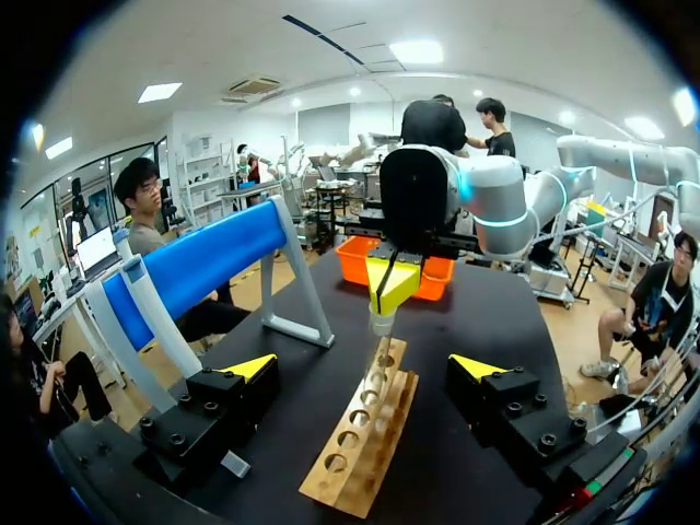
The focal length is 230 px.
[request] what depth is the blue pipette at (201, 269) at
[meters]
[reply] 0.21
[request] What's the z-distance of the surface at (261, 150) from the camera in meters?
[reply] 4.75
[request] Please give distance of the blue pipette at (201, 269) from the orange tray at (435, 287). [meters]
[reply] 0.47
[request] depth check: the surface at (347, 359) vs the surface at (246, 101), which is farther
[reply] surface at (246, 101)
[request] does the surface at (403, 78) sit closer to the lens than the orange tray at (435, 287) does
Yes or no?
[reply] No.
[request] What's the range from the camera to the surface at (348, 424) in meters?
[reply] 0.21
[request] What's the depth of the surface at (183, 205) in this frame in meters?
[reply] 3.35
